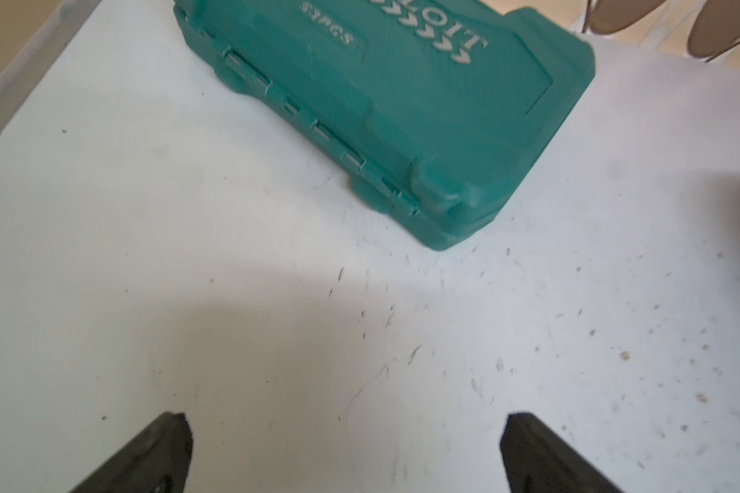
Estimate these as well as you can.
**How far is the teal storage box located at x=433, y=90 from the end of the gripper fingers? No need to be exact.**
16 centimeters, roughly.

